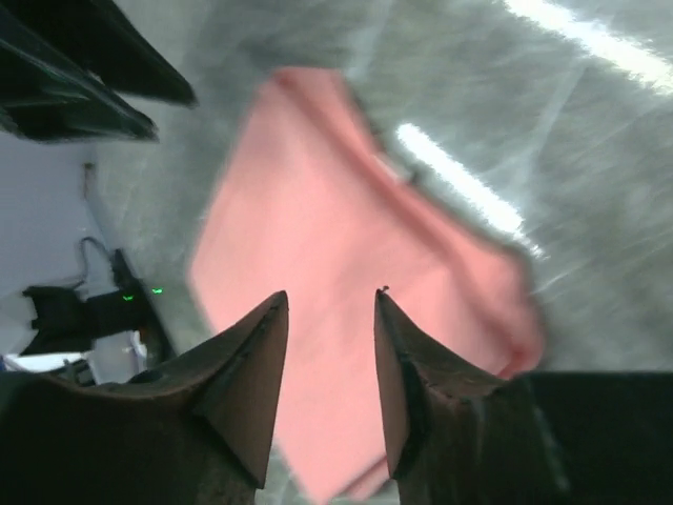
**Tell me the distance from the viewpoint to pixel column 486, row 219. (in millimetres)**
186 millimetres

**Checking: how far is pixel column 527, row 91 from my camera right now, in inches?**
6.4 inches

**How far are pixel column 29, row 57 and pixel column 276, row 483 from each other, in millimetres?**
387 millimetres

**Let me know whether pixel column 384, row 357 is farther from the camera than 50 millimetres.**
Yes

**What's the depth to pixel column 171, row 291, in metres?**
0.506 metres

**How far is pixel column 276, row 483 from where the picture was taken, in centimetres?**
39.8 centimetres

